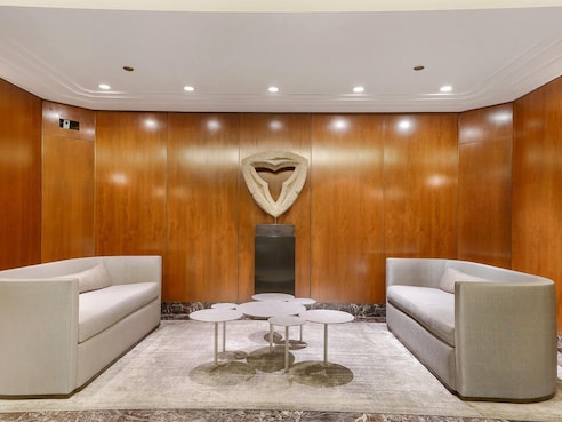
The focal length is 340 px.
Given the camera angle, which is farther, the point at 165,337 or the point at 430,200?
the point at 430,200

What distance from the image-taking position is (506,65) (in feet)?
11.5

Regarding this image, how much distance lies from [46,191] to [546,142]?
6075 mm

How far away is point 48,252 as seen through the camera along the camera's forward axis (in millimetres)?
4416

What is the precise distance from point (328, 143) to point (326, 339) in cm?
282

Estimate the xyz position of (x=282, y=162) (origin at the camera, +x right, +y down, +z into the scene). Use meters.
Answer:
(0.02, -0.68, 4.84)

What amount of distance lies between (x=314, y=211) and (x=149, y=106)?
2719mm

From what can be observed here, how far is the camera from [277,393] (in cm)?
262

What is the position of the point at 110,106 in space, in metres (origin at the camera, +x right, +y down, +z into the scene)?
(-2.36, -1.43, 4.69)

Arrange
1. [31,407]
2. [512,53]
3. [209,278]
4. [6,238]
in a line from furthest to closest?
[209,278] → [6,238] → [512,53] → [31,407]

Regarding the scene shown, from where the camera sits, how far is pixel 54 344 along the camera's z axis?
249 centimetres

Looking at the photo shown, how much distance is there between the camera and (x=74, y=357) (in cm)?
254

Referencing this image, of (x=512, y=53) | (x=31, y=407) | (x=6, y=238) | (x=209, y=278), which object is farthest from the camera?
(x=209, y=278)

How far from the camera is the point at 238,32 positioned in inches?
112

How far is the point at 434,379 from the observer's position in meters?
2.94

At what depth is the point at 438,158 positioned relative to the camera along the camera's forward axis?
16.1ft

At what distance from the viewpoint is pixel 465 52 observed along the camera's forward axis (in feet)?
10.5

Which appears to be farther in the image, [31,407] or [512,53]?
[512,53]

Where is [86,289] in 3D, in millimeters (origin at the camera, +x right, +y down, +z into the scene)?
(-2178, 881, 3780)

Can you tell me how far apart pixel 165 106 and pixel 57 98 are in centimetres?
133

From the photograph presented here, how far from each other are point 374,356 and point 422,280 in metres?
1.47

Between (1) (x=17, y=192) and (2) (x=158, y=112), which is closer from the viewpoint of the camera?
(1) (x=17, y=192)

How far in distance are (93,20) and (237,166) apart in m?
2.57
